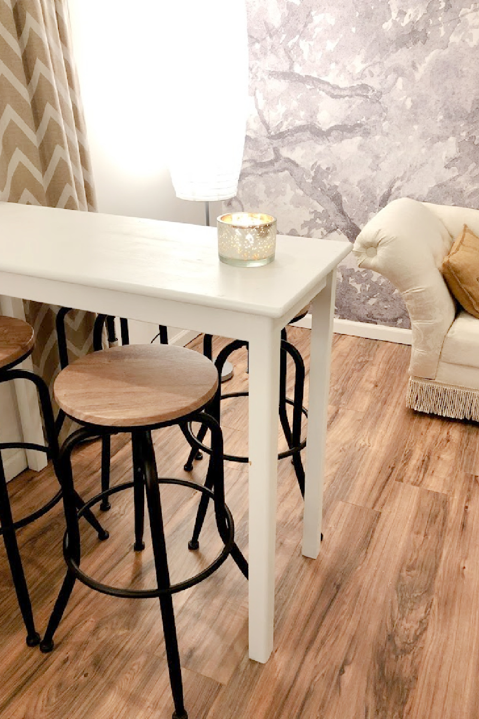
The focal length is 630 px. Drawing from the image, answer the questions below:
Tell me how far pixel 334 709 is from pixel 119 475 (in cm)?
109

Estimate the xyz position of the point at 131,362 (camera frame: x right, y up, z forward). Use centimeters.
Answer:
(-25, -1, 147)

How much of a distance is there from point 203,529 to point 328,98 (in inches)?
87.9

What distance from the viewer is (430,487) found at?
2199 millimetres

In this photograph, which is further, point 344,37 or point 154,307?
point 344,37

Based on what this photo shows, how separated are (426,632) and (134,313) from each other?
110 cm

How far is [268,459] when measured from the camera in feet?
4.27

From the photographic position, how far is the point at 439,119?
297cm

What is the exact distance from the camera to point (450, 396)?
101 inches

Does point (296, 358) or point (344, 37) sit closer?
point (296, 358)

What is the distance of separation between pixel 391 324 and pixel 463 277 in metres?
0.91

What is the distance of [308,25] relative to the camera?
3.05 meters

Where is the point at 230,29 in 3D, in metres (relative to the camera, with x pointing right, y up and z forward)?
(-0.04, 1.33, 2.56)

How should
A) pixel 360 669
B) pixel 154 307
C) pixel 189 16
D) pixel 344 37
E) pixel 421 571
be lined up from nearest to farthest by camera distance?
pixel 154 307
pixel 360 669
pixel 421 571
pixel 189 16
pixel 344 37

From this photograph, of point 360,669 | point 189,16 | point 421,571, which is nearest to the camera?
point 360,669

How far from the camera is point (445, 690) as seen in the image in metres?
1.47

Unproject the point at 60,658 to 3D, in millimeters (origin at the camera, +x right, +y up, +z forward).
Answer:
(-437, -729, 1547)

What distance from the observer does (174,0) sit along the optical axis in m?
2.45

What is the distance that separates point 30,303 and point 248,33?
198 centimetres

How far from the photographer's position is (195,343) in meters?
3.33

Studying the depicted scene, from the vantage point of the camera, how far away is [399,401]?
276 cm

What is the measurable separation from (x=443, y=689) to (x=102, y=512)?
3.66ft
